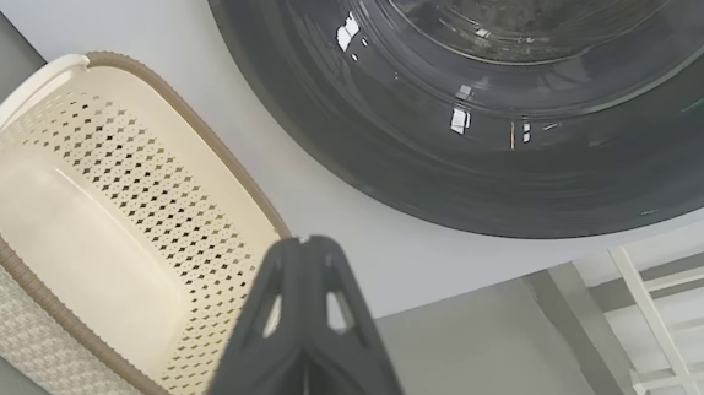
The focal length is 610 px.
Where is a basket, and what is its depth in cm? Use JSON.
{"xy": [101, 230], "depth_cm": 57.5}
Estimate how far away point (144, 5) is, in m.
0.506
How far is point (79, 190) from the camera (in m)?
0.569
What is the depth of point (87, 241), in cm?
55.6
